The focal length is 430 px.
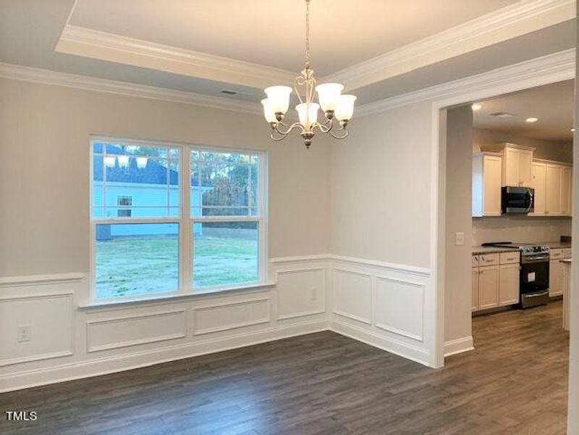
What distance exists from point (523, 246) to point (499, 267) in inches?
27.0

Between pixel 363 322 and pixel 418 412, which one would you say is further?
pixel 363 322

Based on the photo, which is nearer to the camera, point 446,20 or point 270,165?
point 446,20

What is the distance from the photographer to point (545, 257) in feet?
21.7

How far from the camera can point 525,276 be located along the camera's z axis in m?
6.32

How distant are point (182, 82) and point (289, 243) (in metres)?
2.10

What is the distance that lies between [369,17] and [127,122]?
2293 millimetres

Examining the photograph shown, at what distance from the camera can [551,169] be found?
746cm

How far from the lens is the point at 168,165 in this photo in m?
4.24

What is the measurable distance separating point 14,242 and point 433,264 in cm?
359

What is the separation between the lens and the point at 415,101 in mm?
4156

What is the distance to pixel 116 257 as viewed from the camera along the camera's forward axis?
3996 mm

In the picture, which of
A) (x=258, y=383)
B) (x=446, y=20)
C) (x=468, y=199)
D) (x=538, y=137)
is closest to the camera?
(x=446, y=20)

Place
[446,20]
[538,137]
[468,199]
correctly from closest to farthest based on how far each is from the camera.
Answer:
[446,20], [468,199], [538,137]

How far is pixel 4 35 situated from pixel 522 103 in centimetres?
516

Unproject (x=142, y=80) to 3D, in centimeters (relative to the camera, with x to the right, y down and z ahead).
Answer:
(-127, -118, 375)

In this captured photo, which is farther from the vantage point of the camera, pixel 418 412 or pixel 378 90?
pixel 378 90

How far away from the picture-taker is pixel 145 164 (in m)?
4.12

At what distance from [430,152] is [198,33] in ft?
7.48

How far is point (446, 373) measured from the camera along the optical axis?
3.90 m

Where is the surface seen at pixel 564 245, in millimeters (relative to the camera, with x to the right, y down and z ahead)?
(4648, 472, 7340)

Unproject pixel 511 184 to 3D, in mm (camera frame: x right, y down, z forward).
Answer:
(3452, -512, 6750)

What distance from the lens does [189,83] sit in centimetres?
385
